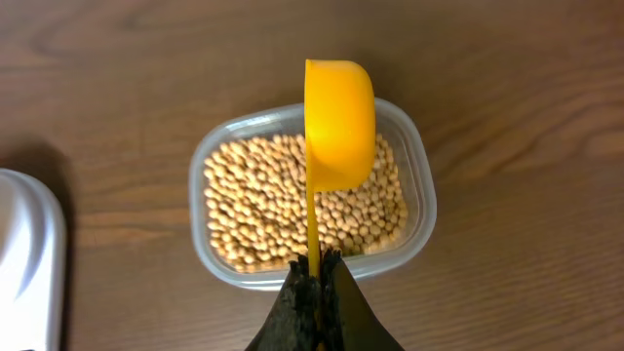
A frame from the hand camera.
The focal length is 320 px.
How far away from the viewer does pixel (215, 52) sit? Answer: About 0.333 m
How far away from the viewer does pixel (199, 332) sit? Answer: About 0.261 m
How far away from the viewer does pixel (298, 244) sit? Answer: About 0.217 m
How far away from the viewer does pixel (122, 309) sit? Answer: About 0.273 m
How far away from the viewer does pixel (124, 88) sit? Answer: About 0.333 m
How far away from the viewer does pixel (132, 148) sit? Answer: About 0.312 m
